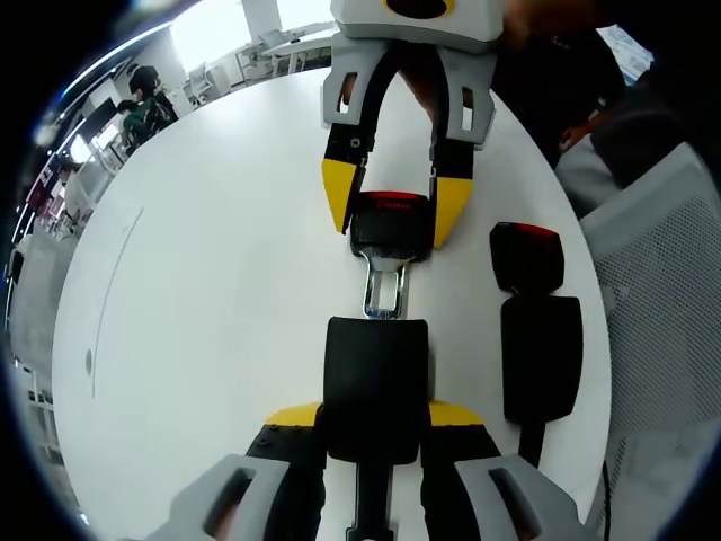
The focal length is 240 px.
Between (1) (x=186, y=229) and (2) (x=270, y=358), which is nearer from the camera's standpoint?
(2) (x=270, y=358)

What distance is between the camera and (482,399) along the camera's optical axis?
0.124 m

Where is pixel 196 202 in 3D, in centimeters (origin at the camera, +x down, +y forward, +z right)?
(-9.3, 20.3, -19.5)

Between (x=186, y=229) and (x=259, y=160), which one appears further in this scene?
(x=259, y=160)

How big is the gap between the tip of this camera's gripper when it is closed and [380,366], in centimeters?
2.7

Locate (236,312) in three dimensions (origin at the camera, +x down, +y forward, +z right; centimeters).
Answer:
(2.0, 15.3, -9.8)

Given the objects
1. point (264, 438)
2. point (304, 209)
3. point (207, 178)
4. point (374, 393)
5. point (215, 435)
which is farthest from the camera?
point (207, 178)

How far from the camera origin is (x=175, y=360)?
13.9cm

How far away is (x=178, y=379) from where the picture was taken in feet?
0.438

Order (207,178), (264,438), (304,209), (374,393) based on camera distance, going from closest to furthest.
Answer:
(264,438), (374,393), (304,209), (207,178)

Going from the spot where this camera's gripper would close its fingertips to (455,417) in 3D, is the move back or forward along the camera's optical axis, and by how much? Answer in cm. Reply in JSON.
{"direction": "back", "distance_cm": 3.3}

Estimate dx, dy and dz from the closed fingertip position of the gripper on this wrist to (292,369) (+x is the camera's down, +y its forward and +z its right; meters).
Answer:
(-0.006, 0.022, -0.053)

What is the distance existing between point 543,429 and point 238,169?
35.7 centimetres

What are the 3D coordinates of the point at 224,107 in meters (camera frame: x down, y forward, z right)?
(-0.363, 0.317, -0.299)

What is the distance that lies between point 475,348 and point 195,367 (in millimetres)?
201

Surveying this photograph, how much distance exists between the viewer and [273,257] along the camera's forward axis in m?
0.168

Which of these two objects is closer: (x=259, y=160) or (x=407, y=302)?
(x=407, y=302)

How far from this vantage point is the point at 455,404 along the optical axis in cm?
12.5

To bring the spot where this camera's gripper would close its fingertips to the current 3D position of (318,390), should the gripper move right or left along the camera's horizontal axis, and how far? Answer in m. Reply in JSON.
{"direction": "left", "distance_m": 0.035}

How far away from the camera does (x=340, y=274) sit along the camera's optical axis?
160 mm

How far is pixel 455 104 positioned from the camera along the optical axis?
97 mm

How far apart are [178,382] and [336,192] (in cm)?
18.8

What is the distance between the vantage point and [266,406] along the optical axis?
5.05 inches

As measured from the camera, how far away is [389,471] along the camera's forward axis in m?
0.088

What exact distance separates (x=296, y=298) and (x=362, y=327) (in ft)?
0.217

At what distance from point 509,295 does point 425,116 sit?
23.5cm

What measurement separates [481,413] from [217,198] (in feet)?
0.965
